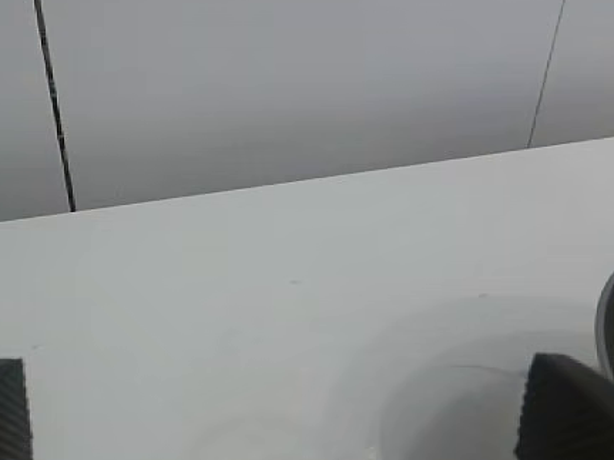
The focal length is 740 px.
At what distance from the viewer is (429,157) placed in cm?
63.5

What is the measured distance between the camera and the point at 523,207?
50.0 cm

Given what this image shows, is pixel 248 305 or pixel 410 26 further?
pixel 410 26

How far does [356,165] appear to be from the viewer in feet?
2.020

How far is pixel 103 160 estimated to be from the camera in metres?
0.535

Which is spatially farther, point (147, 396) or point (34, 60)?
point (34, 60)

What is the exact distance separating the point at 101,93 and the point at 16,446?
1.391 ft

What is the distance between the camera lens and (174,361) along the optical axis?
1.206 feet

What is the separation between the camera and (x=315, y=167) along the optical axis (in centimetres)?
60.2

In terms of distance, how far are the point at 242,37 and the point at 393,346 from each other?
0.258 meters

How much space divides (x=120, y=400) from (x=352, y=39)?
32.9cm

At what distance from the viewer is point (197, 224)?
47.1 cm

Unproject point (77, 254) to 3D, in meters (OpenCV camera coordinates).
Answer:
(-0.138, 0.015, 0.441)

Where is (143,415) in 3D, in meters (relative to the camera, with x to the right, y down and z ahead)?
(-0.076, 0.086, 0.338)

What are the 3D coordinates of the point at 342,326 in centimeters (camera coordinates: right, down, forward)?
(1.9, 5.2, 39.2)

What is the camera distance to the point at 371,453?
12.73 inches

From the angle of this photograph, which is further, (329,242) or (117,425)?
(329,242)

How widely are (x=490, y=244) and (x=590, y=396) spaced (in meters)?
0.365

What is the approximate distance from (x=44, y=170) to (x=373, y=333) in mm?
276

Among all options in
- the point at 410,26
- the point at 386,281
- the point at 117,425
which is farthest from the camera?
the point at 410,26

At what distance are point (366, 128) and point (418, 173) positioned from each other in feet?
0.272

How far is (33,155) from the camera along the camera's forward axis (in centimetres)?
51.3

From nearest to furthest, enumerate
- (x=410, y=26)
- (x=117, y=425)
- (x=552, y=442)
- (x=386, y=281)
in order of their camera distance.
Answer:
(x=552, y=442) → (x=117, y=425) → (x=386, y=281) → (x=410, y=26)
